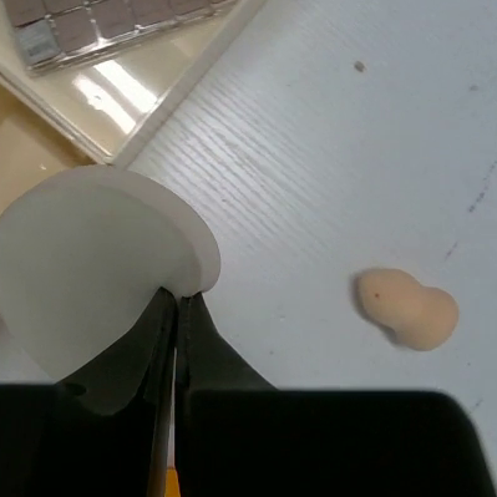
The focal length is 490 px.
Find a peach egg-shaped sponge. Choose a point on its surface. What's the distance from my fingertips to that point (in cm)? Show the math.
Where the fingertips would meet: at (180, 300), depth ≈ 14.9 cm
Peach egg-shaped sponge: at (420, 313), depth ≈ 27.2 cm
Forward = object depth - fingertip depth = 27.2 - 14.9 = 12.3 cm
Right of the fingertips ≈ 12.9 cm
Down from the fingertips ≈ 2.1 cm
Distance = √(forward² + right² + down²) = √(12.3² + 12.9² + 2.1²) = 17.9 cm
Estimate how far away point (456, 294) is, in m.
0.31
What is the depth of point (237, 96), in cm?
28.6
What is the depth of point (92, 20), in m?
0.26
